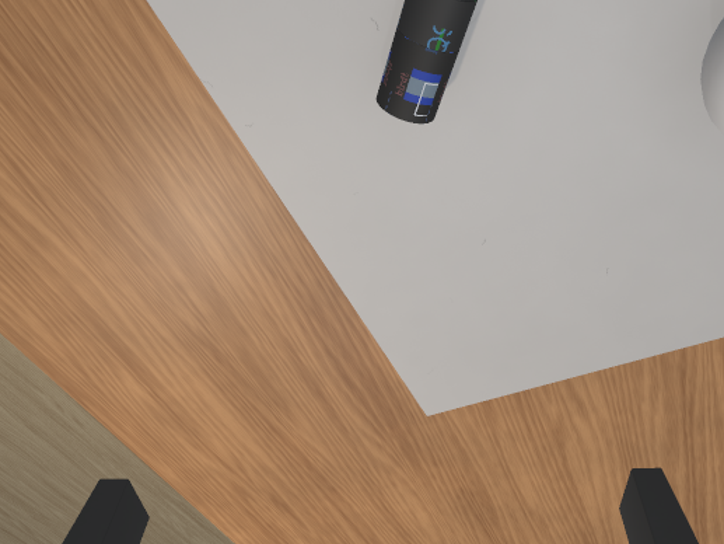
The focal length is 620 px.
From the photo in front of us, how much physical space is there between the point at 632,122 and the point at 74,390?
372 millimetres

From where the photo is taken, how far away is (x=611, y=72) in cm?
26.0

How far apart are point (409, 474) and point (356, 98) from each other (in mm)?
294

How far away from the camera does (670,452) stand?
42.2 centimetres

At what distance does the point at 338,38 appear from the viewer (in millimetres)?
262

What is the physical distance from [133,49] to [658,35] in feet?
0.716

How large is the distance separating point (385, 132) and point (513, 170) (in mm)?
63

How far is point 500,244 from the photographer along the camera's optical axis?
0.320m

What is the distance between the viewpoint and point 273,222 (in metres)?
0.324

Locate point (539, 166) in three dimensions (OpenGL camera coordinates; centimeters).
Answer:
(8.5, 5.0, -29.0)

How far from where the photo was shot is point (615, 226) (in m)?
0.307

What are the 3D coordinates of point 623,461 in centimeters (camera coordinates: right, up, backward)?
(19.2, -13.9, -43.2)

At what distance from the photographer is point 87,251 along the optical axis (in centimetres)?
34.6

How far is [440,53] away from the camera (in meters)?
0.237
